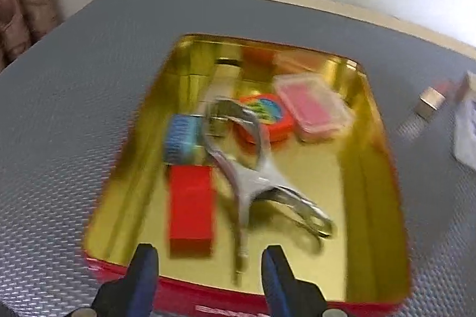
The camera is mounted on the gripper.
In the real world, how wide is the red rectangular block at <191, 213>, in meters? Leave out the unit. 0.030
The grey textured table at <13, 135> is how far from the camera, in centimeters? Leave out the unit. 29.2
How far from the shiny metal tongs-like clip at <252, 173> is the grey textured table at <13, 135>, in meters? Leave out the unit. 0.238
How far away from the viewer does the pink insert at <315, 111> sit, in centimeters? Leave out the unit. 28.5
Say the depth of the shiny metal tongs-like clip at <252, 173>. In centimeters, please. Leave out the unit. 22.3
